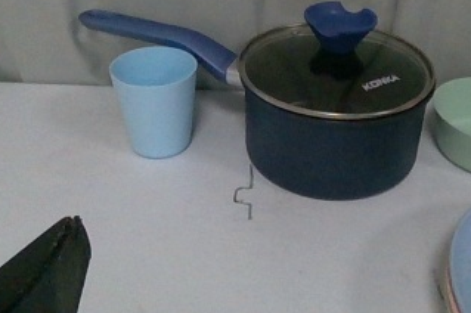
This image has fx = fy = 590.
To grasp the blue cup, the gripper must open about 2.5 inches.
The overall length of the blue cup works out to 4.1 inches.
